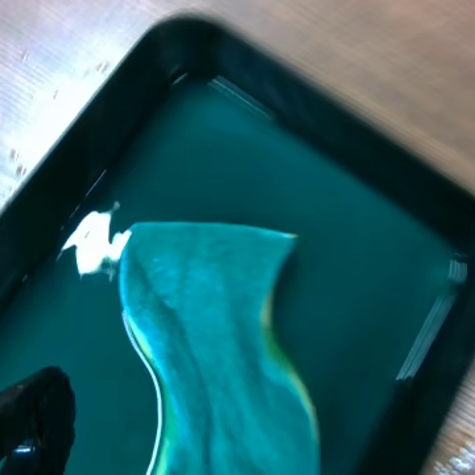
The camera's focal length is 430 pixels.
What distance along the pointing axis separates the jaws from the green sponge in inches?
Answer:
3.0
Determine whether the gripper is lined up with the green sponge to a tolerance of 2 in. Answer yes or no.
Answer:
yes
